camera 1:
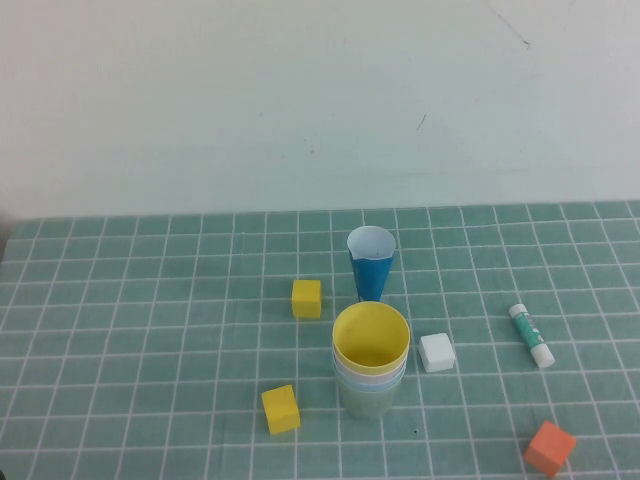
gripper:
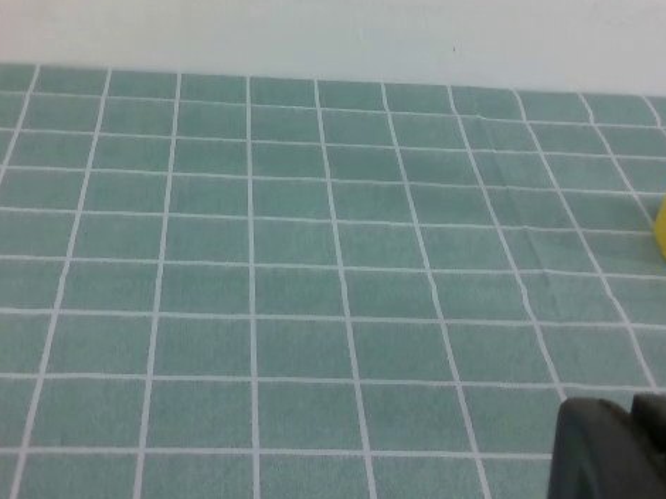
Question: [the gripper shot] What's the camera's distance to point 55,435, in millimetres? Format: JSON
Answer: {"result_mm": 375}

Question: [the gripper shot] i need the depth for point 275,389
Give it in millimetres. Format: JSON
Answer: {"result_mm": 411}

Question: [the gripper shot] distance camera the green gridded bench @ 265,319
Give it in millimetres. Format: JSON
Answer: {"result_mm": 447}

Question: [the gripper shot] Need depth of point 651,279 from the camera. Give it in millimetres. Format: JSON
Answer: {"result_mm": 511}

